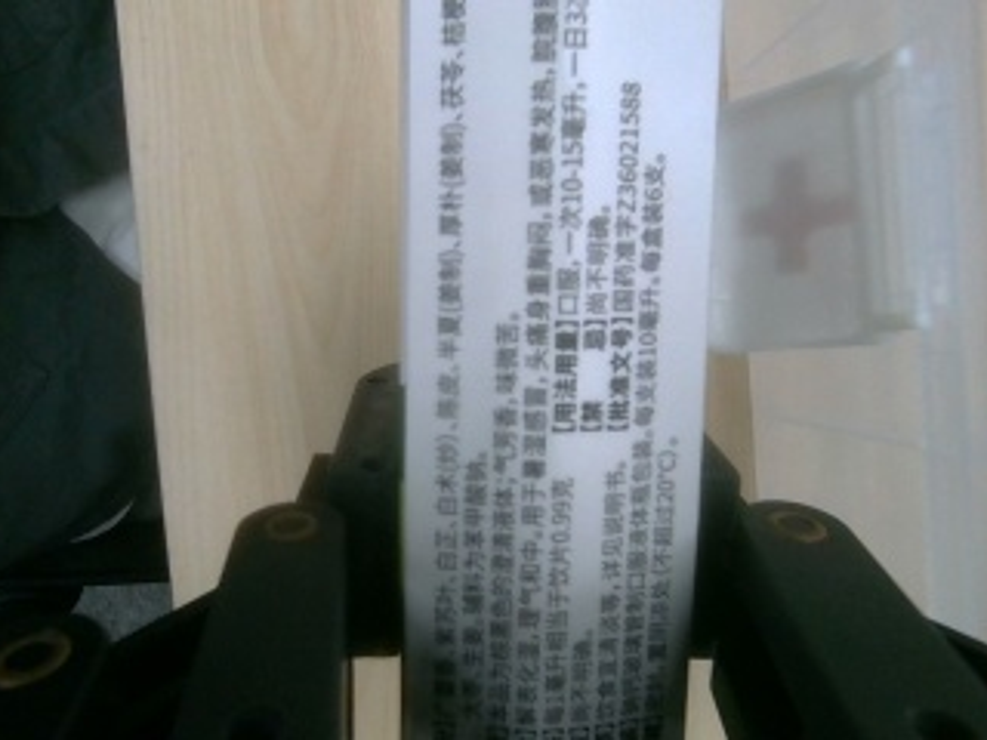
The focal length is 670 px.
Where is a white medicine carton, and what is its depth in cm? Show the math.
Location: (559, 309)
Edge pixels: (402, 368), (704, 371)
Span in pixels = √((704 − 402)² + (371 − 368)²) = 302 px
Actual span ≈ 3.1 cm
Distance from the camera = focal length × actual span / span in pixels = 670 × 3.1 / 302 = 6.9 cm
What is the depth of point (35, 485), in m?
0.32
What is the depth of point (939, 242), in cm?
25.1
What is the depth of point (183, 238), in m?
0.23
